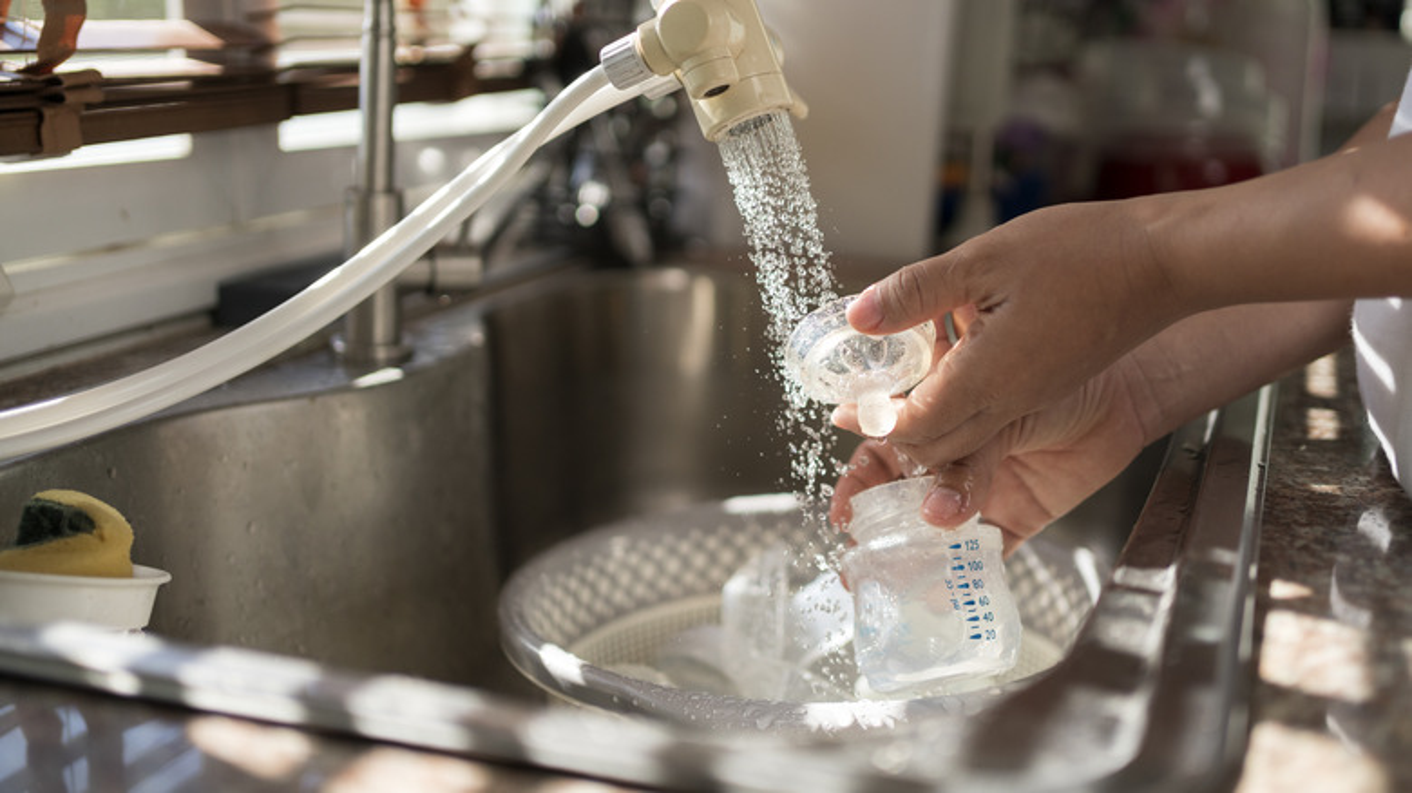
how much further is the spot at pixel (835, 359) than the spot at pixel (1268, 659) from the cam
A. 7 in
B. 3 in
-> A
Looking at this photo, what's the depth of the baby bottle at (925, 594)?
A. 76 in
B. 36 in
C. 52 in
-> B
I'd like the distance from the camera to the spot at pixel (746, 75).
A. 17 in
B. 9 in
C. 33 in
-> C
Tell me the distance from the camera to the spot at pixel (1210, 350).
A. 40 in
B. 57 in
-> A
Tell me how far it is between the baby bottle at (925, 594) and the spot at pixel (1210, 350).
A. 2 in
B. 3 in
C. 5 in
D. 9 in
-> D
